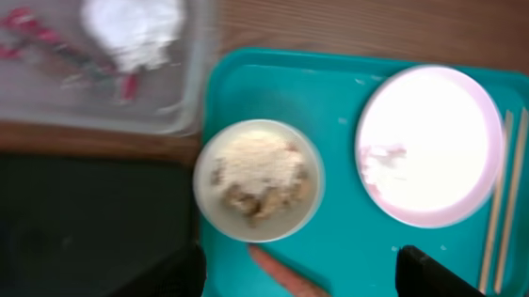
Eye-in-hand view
(1) Depth estimate for the bowl near <285, 223>, please. Answer in m. Use a full sentence.
Solution: From where the picture was taken, the bowl near <285, 223> is about 0.313 m away.
(2) Looking at the bowl near <285, 223>, how wide is it in m? Use a full sentence.
Solution: The bowl near <285, 223> has a width of 0.126 m.
